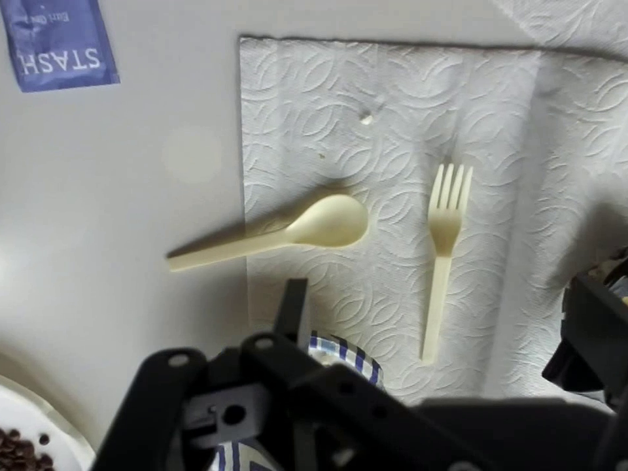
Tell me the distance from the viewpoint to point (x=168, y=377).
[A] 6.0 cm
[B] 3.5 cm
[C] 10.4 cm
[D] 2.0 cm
C
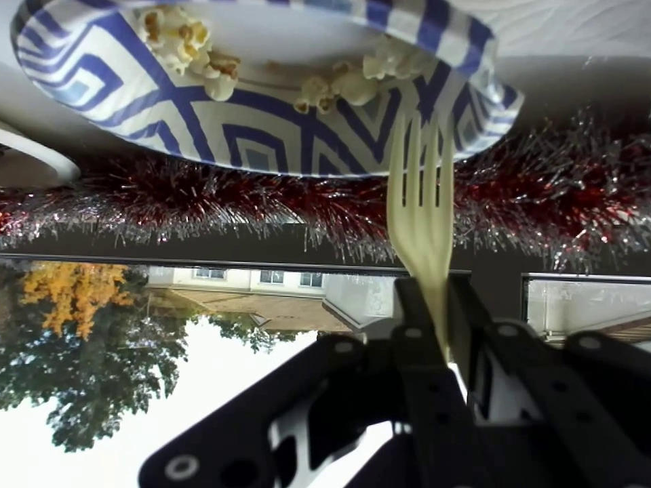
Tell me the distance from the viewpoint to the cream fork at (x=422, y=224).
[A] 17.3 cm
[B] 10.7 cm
A
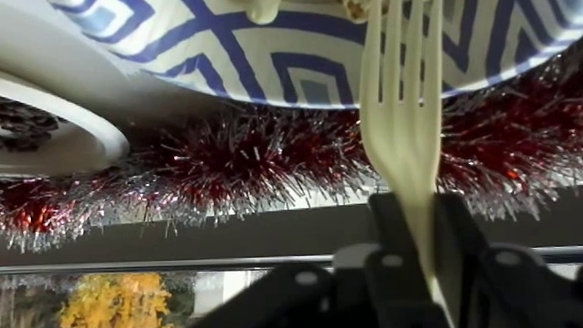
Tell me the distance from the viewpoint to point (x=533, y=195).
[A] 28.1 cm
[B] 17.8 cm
A
